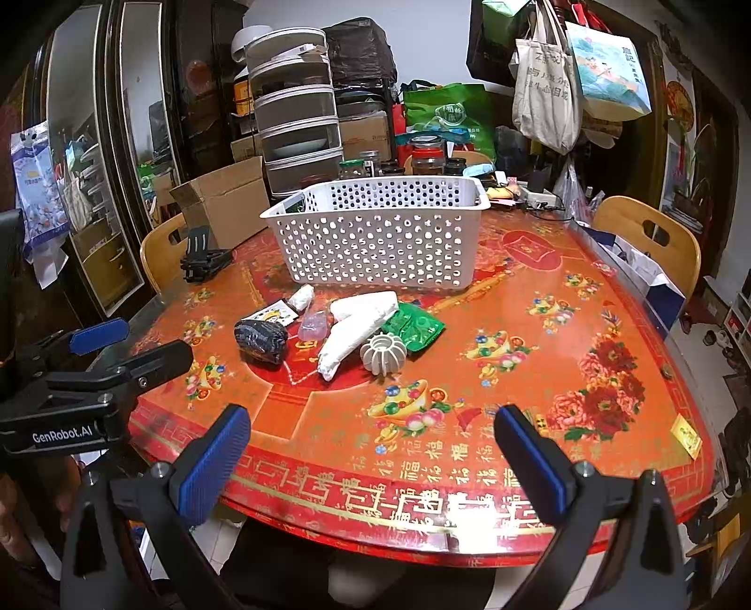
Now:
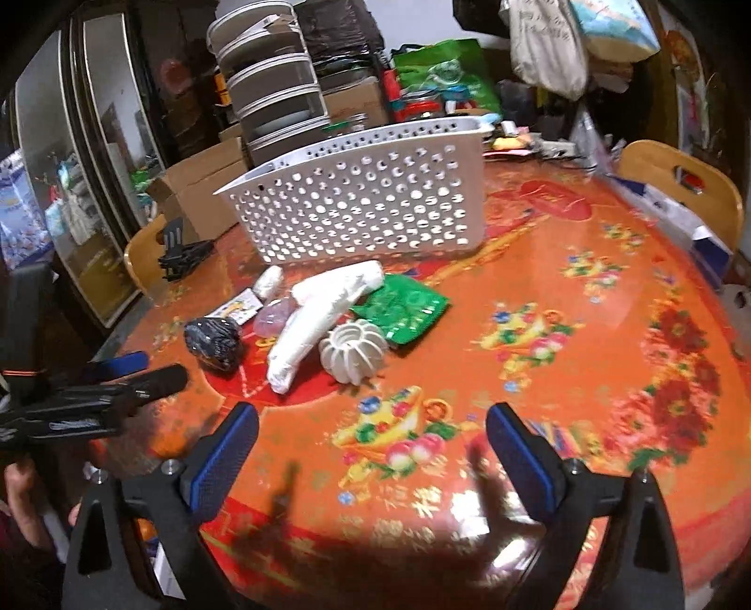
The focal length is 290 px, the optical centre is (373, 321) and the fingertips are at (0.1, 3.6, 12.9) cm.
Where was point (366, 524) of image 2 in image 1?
[396, 465]
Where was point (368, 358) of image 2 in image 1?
[397, 359]
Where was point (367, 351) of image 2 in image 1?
[396, 354]
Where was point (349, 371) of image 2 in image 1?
[383, 366]
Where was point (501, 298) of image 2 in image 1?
[481, 326]
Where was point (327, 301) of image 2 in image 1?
[370, 319]
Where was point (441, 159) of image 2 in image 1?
[450, 224]
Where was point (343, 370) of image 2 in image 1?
[379, 366]
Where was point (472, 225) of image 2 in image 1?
[465, 272]
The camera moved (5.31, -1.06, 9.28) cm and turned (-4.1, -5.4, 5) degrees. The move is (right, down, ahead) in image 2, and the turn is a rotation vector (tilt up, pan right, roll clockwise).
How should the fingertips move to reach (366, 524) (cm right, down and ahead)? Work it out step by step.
In image 1: (396, 465)
Lens distortion: too large to triangulate
Depth: about 13.0 cm
Right of the camera: about -0.4 cm
Down from the camera: about 11.1 cm
Offset = (right, down, depth) - fingertips = (-0.4, 11.1, 13.0) - (0.1, 3.6, 12.9) = (-0.5, 7.5, 0.1) cm
Would the fingertips close on that exact spot? no
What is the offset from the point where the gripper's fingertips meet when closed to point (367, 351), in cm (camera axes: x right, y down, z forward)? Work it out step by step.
In image 1: (396, 354)
Lens distortion: small
Corrected for the turn = (396, 354) rotated by (4.1, 5.4, -5) degrees = (425, 330)
Disparity in x = 425 - 367 = 58 px
Pixels from centre = 425 - 373 = 52 px
Depth = (focal length * move right - pixels from centre * move ahead) / disparity = (290 * 5.31 - 52 * 9.28) / 58 = (1539.9 - 482.56) / 58 = 1057.34 / 58 = 18.2 cm
Right of the camera = (x - centre x) * depth / focal length = (367 - 373) * 18.2 / 290 = -0.4 cm
Down from the camera = (y - centre y) * depth / focal length = (351 - 321) * 18.2 / 290 = 1.9 cm
Offset = (right, down, depth) - fingertips = (-0.4, 1.9, 18.2) - (0.1, 3.6, 12.9) = (-0.5, -1.7, 5.3) cm
Would the fingertips close on that exact spot? no
